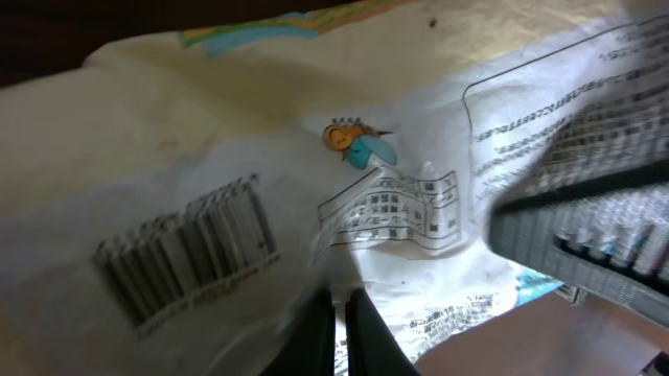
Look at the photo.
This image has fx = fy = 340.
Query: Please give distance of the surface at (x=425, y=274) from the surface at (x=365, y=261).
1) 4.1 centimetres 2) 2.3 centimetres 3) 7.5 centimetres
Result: 2
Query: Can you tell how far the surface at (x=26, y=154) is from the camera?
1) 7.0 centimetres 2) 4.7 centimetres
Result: 1
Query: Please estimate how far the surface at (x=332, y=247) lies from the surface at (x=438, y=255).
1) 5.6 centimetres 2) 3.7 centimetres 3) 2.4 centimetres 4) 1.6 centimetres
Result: 2
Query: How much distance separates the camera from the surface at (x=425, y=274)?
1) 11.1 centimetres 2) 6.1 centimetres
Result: 1
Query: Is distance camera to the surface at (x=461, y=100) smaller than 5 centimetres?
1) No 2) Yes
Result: 1
